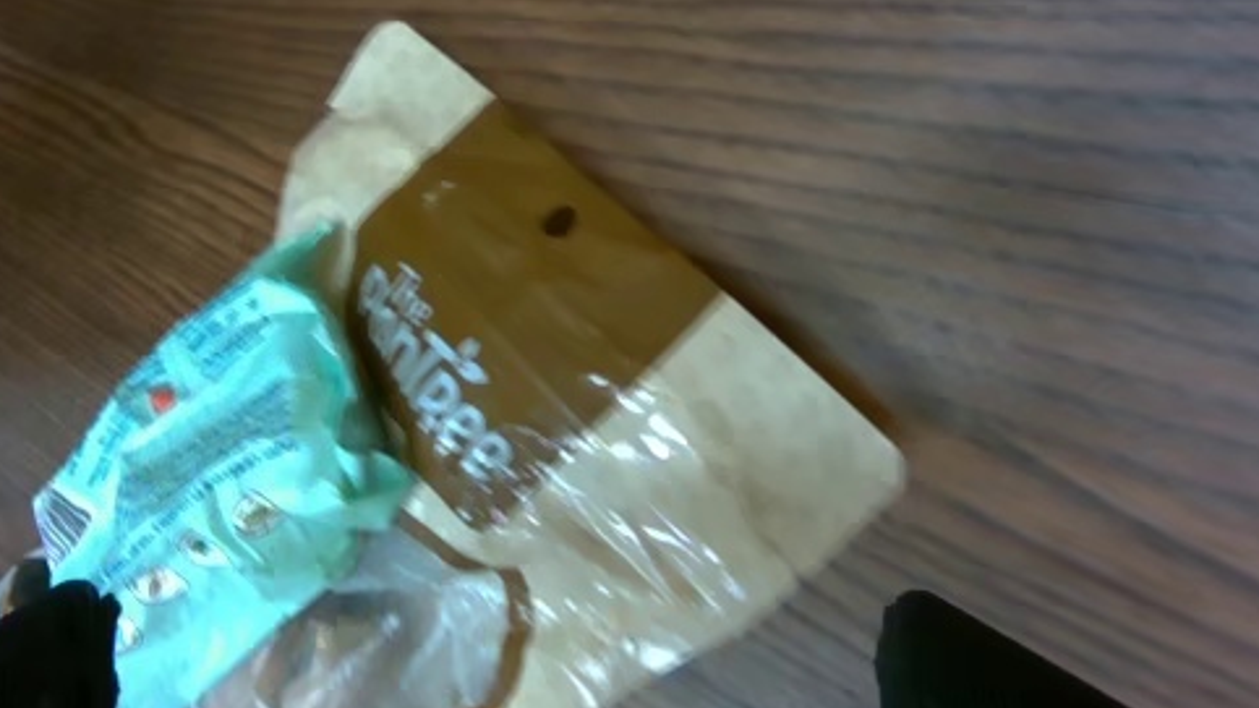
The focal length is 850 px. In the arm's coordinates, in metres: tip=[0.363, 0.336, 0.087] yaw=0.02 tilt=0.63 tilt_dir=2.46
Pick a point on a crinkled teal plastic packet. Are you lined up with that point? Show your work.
Crinkled teal plastic packet: at (225, 482)
Where the gripper would land if lowered vertically: (701, 500)
Error right in the picture ≈ -0.081 m
Error up in the picture ≈ 0.002 m
Picture right, in the arm's axes = (cos(yaw), sin(yaw)) = (cos(0.02), sin(0.02)) = (1.000, 0.020)
Picture up, in the arm's axes = (-sin(yaw), cos(yaw)) = (-0.020, 1.000)
Move = error right × picture right + error up × picture up = -0.081 × (1.000, 0.020) + 0.002 × (-0.020, 1.000) = (-0.081, 0.000) m
Target = tip + move = (0.363, 0.336) + (-0.081, 0.000) = (0.282, 0.336) m
Length of the move = √((-0.081)² + 0.000²) = 0.081 m
Lined up (within 0.02 m)? 0.081 ≥ 0.02, so no
